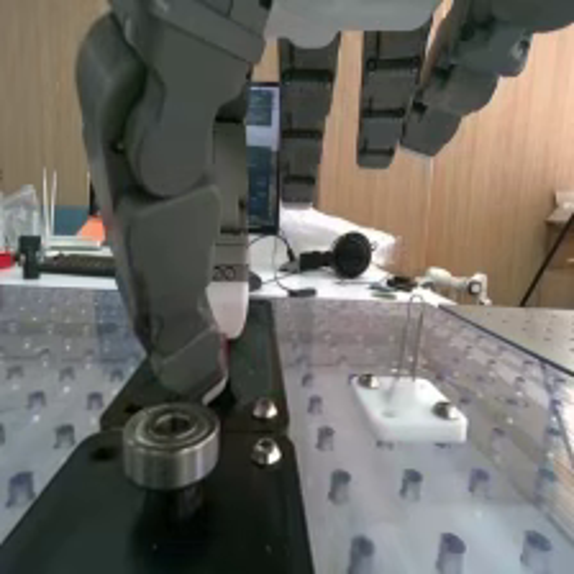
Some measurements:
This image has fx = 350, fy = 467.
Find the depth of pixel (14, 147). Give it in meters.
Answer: 2.46
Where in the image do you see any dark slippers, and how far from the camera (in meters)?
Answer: Not in this picture.
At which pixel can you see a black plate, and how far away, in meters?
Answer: (88, 513), 0.08 m
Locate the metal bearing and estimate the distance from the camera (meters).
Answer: (170, 449), 0.08 m
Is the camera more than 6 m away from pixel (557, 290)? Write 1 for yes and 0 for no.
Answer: 0
